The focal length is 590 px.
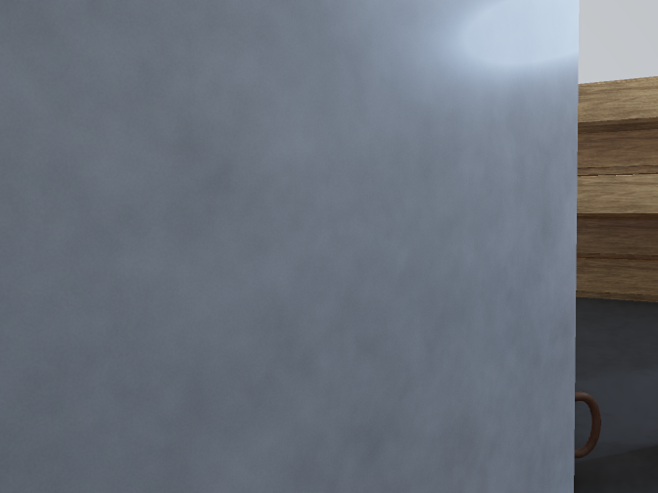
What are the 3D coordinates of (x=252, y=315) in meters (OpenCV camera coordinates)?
(-0.034, 0.030, 0.263)

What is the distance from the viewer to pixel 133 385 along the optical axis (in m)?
0.225

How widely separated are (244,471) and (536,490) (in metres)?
0.320

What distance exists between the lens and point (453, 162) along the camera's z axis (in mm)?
371

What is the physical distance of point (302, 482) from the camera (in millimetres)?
290

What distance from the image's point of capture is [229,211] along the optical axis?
0.252 metres

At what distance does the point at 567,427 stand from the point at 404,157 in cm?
33.4

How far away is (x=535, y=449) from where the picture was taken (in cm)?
47.9

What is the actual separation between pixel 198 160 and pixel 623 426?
2.526 feet

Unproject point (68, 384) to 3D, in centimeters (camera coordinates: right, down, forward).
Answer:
(-8.9, 4.8, 20.8)

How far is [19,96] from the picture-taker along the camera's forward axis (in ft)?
0.630

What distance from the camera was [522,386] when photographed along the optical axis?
0.456 metres

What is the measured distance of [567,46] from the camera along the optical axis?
483 millimetres

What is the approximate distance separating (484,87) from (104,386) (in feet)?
0.980

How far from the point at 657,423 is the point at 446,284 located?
24.13 inches

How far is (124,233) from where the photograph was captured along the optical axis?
219mm

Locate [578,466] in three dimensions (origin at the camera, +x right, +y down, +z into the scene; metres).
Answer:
(0.297, 0.262, 0.695)
